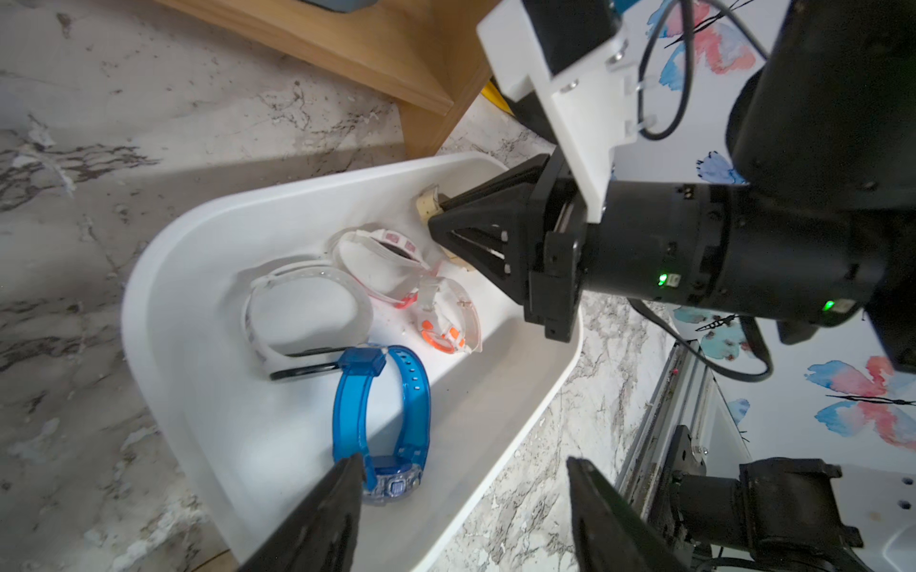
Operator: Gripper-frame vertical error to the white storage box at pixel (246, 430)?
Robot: down: 0.039m
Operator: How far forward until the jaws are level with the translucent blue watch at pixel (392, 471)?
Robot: 0.045m
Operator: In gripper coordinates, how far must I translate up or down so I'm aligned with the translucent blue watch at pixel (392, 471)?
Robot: down: 0.063m
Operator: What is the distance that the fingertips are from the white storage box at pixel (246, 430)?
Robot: 0.123m
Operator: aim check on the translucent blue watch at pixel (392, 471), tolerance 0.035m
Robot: no
